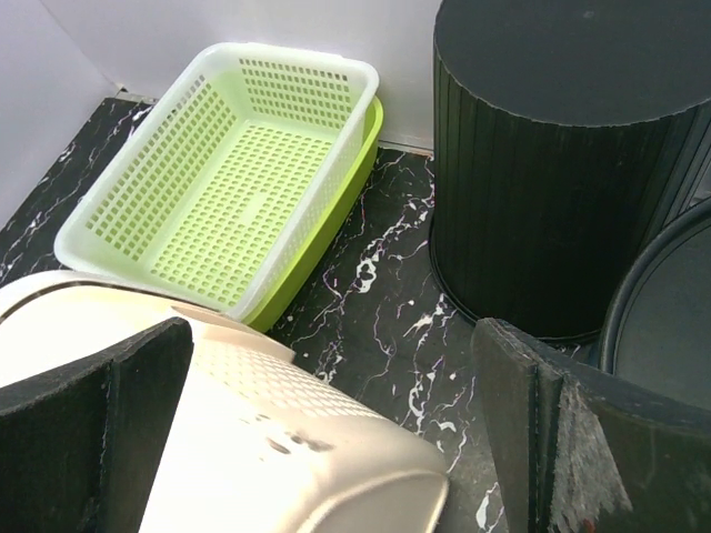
Question: Current distance from fingertips to the ribbed black bin near column 590, row 88?
Answer: 20.5 cm

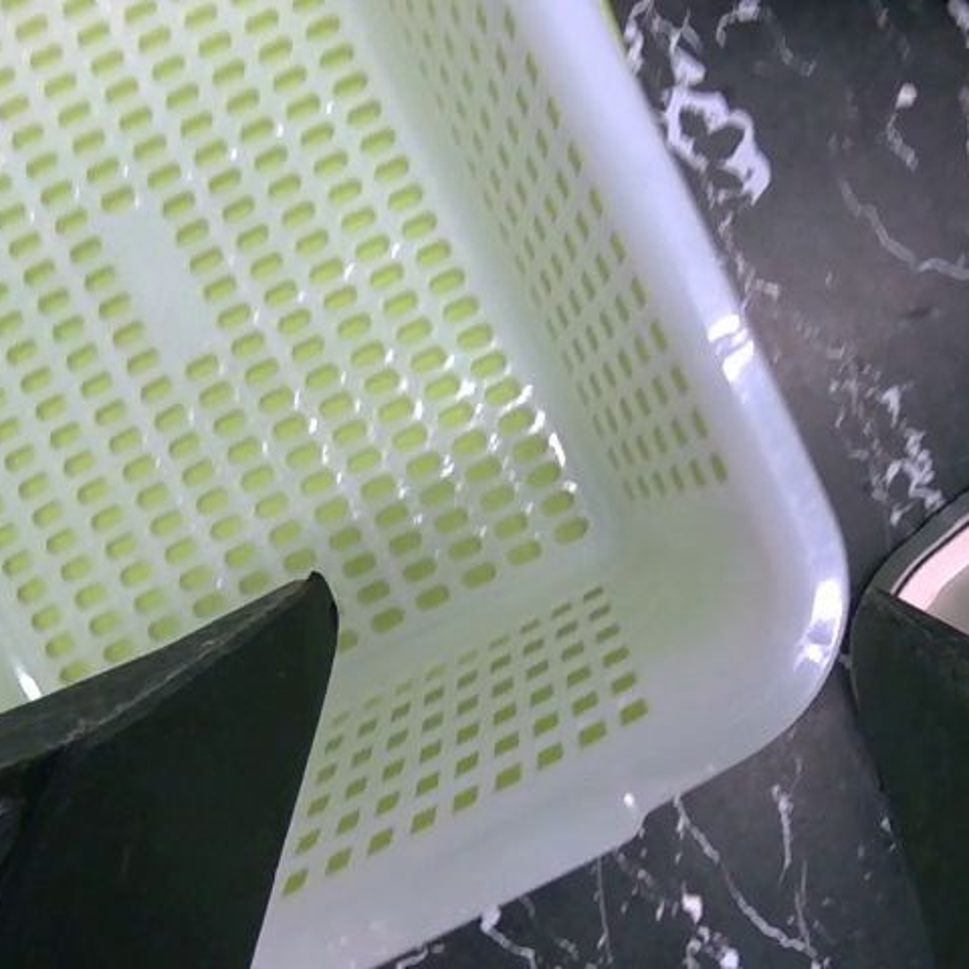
Question: Current distance from fingertips to the cream perforated basket near column 249, row 307?
Answer: 17.1 cm

